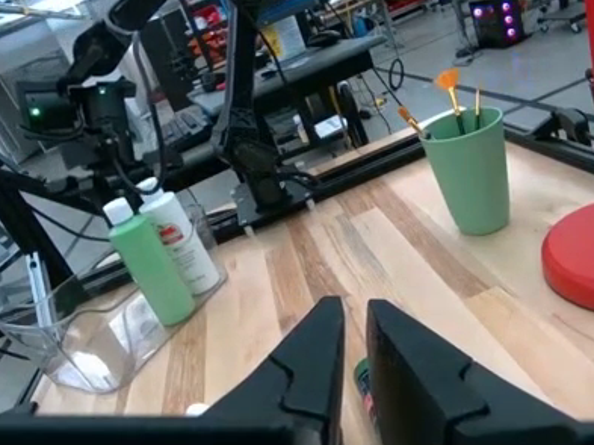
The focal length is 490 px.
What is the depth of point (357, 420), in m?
0.385
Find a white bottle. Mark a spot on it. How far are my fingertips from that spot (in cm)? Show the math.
Where the fingertips would meet: pixel (360, 319), depth ≈ 10.9 cm
White bottle: pixel (163, 211), depth ≈ 60.0 cm
Forward = object depth − fingertip depth = 60.0 − 10.9 = 49.1 cm
Right of the fingertips ≈ -19.2 cm
Down from the fingertips ≈ -4.8 cm
Straight-line distance = √(forward² + right² + down²) = √(49.1² + (-19.2)² + (-4.8)²) = 52.9 cm
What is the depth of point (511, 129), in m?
0.724
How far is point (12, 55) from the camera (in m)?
4.444
